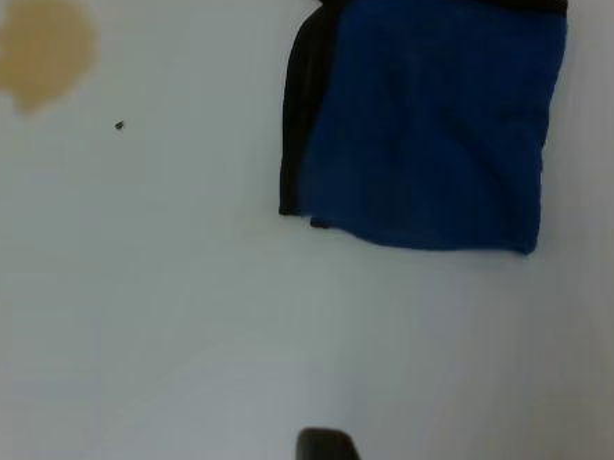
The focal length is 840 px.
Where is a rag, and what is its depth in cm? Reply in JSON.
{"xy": [434, 111], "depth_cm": 35.8}
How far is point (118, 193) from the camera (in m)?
0.384
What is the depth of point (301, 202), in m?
0.360
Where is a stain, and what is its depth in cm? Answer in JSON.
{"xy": [38, 46], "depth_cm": 40.5}
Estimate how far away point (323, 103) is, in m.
0.366
